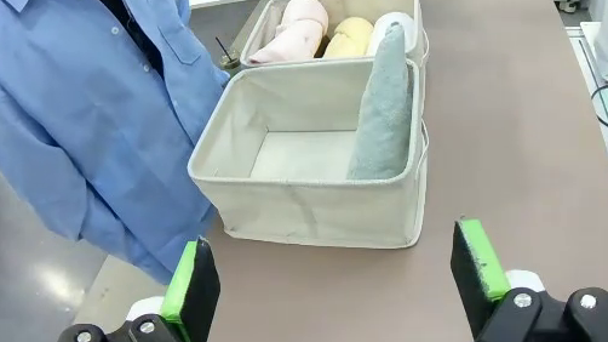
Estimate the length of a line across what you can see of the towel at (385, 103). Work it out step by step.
True span: about 6.2 cm
Opposite edges: (363, 99), (410, 109)
Apparent span = sqrt((410 - 363)^2 + (109 - 99)^2) = 48 px
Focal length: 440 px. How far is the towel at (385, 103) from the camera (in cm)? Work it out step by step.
Distance from the camera = focal length * true span / apparent span = 440 * 6.2 / 48 = 56.8 cm
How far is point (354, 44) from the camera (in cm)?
75.5
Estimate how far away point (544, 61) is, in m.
0.705
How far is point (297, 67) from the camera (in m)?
0.646
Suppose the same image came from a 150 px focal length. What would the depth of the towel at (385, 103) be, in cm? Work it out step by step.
Distance from the camera = focal length * true span / apparent span = 150 * 6.2 / 48 = 19.4 cm
